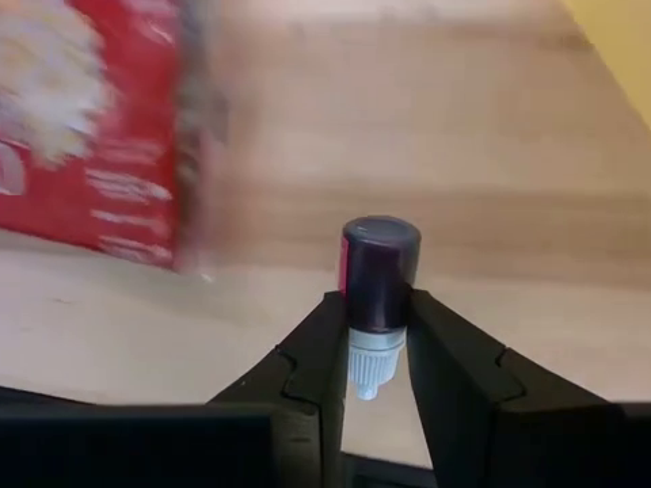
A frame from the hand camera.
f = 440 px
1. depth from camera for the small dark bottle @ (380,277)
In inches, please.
4.0 inches
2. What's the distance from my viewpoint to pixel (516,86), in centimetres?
11.2 centimetres
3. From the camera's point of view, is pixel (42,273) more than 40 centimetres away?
no
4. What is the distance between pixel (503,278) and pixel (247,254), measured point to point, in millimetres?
81 millimetres
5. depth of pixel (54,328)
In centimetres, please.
18.1 centimetres
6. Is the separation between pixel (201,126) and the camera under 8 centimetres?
no
